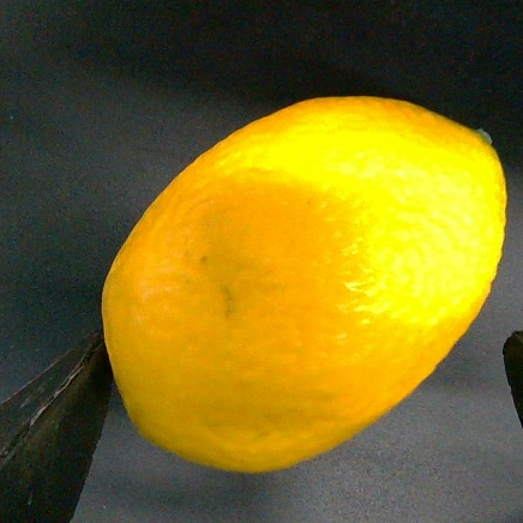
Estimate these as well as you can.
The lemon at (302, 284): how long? I make the lemon at (302, 284) about 8.2 centimeters.
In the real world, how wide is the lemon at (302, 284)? It measures about 5.5 centimeters.
